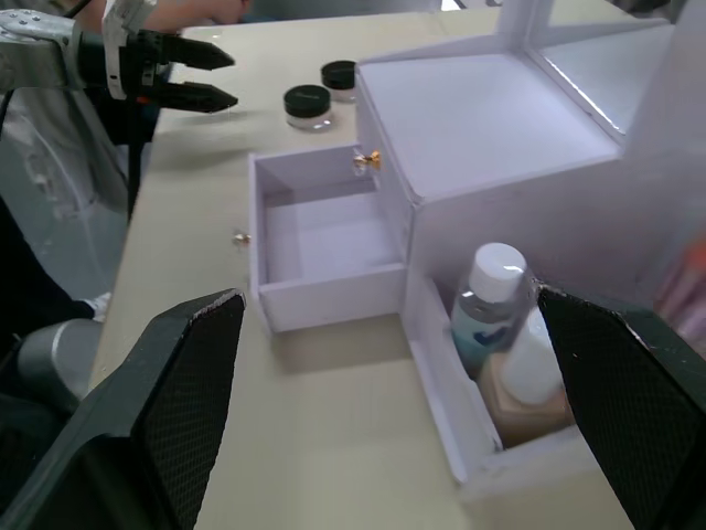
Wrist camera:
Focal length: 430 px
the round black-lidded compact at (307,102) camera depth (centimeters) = 47.0
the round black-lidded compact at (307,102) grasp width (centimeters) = 4.9
